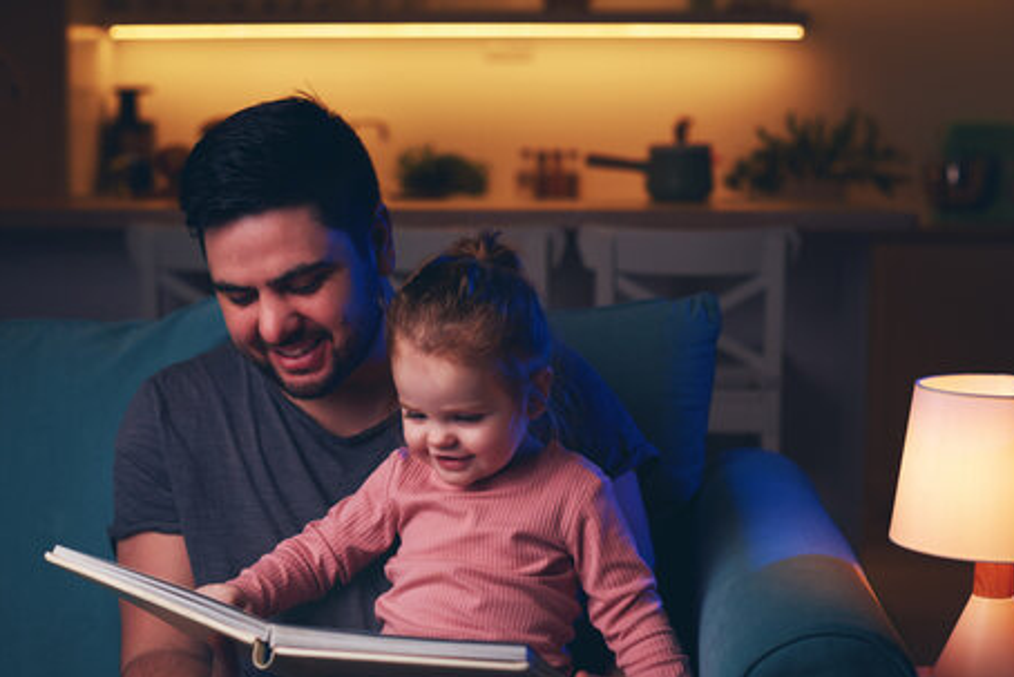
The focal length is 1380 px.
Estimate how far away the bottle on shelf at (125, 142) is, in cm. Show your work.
Edge pixels: (126, 86), (124, 197)
Actual size: about 37.9 cm
Apparent size = sqrt((126 - 124)^2 + (197 - 86)^2) = 111 px
Distance from the camera = focal length * actual size / apparent size = 1380 * 37.9 / 111 = 471.2 cm
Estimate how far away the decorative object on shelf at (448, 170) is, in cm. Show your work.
Edge pixels: (395, 173), (489, 172)
Actual size: about 29.3 cm
Apparent size = sqrt((489 - 395)^2 + (173 - 172)^2) = 94 px
Distance from the camera = focal length * actual size / apparent size = 1380 * 29.3 / 94 = 430.1 cm
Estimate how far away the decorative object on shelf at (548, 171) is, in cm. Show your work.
Edge pixels: (516, 175), (580, 175)
Actual size: about 21.4 cm
Apparent size = 580 - 516 = 64 px
Distance from the camera = focal length * actual size / apparent size = 1380 * 21.4 / 64 = 461.4 cm
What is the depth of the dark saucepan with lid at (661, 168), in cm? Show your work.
Edge pixels: (584, 160), (713, 160)
Actual size: about 39.4 cm
Apparent size = 713 - 584 = 129 px
Distance from the camera = focal length * actual size / apparent size = 1380 * 39.4 / 129 = 421.5 cm
